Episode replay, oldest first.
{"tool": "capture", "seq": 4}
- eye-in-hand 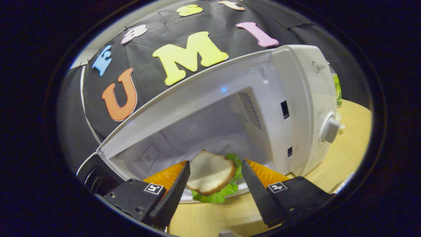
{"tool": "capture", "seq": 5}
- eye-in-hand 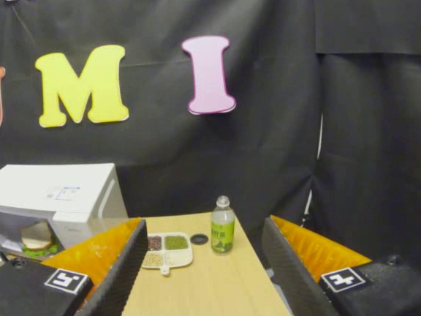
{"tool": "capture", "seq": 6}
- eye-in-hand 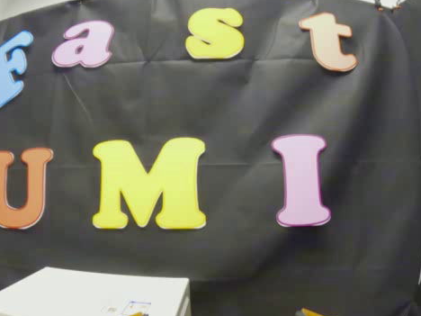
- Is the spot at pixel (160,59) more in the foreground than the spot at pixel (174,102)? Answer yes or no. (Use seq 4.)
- no
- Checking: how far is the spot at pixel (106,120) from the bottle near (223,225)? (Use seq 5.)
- 55.3 cm
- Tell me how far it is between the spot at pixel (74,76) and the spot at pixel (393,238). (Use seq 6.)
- 120.9 cm
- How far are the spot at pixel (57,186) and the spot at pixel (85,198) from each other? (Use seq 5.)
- 11.8 cm
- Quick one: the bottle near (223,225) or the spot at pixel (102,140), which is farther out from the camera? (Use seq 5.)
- the spot at pixel (102,140)
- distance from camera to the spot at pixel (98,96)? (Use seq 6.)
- 87.4 cm
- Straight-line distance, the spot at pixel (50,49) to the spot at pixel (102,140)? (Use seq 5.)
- 44.1 cm
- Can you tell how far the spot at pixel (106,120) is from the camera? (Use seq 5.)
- 75.2 cm
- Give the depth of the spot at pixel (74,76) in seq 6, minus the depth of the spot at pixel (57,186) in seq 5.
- 38.1 cm
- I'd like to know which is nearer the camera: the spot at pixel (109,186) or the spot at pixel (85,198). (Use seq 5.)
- the spot at pixel (85,198)
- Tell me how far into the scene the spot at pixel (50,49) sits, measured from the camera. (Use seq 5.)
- 60.7 cm
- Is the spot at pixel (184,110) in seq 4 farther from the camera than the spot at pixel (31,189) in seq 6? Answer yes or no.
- no
